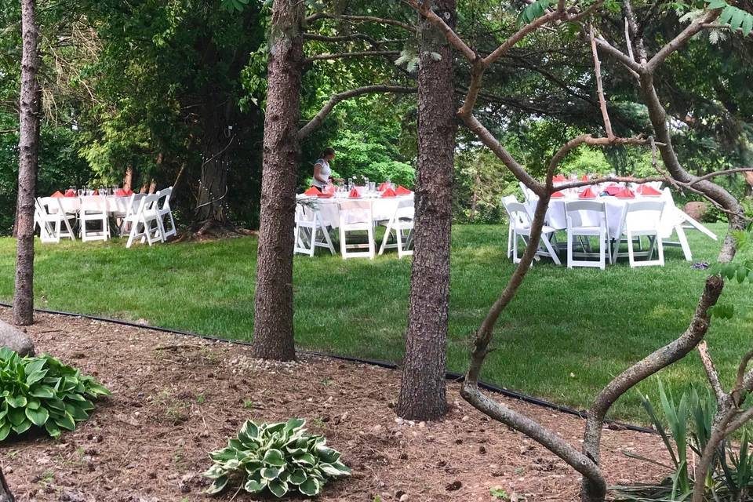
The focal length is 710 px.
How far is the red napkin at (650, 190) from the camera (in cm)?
912.5
